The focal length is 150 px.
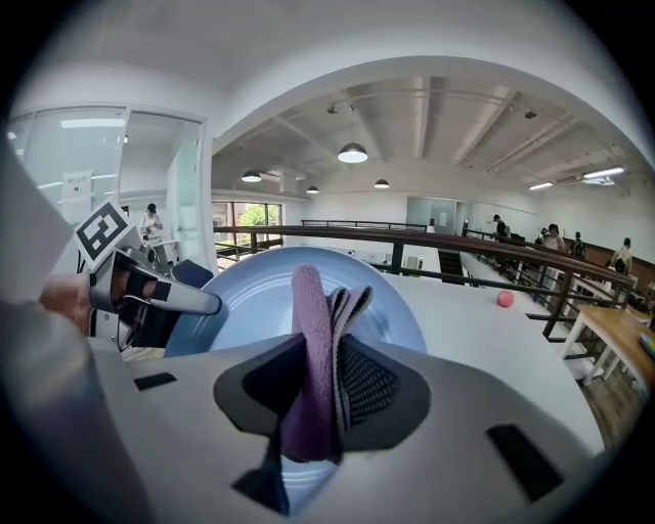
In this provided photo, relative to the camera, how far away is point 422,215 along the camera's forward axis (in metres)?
5.66

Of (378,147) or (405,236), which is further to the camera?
(378,147)

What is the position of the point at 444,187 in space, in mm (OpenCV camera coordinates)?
(4542, -2784, 4830)

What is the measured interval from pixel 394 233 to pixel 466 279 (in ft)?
1.73

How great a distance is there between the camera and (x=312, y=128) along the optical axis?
3505 mm

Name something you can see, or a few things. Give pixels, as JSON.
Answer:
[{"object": "plate", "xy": [242, 300]}, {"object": "cloth", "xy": [310, 329]}]

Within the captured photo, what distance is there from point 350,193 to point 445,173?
3951 millimetres

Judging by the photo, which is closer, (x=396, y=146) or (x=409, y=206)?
(x=396, y=146)

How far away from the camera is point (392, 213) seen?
19.822ft

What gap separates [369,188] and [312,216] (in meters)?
2.88

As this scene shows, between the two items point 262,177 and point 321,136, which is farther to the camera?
point 262,177

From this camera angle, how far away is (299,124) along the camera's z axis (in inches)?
128.82

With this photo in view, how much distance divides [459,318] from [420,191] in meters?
6.59

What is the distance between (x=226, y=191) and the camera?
14.138 feet

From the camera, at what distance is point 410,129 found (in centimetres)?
335.9

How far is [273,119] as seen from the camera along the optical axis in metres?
2.88

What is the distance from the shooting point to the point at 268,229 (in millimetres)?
1382

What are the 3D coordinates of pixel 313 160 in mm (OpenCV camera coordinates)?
(-535, -3899, 5442)
